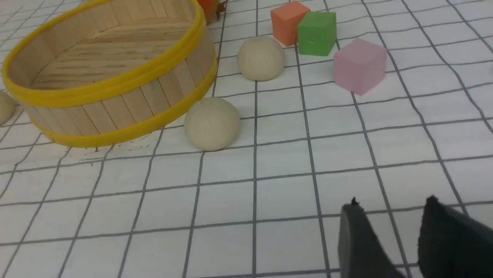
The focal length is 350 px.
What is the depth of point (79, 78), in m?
0.405
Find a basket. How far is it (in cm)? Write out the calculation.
Pixel: (115, 100)
Opposite edges: (17, 100), (210, 37)
Size in pixels = sqrt((210 - 17)**2 + (100 - 37)**2) = 203 px
Physical size ~ 20.0 cm
Depth = focal length * physical size / size in pixels = 350 * 20.0 / 203 = 34.5 cm
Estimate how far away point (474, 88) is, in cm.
30.5
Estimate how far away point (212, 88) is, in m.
0.389
